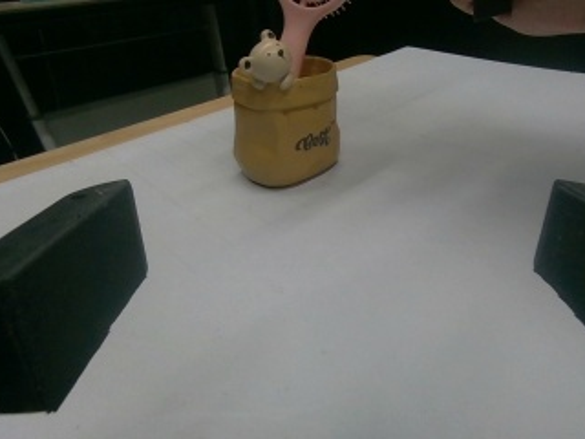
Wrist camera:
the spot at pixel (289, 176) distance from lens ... 29 cm
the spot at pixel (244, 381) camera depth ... 17 cm
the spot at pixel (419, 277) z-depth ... 21 cm
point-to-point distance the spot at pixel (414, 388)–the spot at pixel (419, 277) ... 7 cm
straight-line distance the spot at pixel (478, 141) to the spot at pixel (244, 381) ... 29 cm
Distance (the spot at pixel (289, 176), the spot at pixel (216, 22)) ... 167 cm
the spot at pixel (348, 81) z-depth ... 52 cm
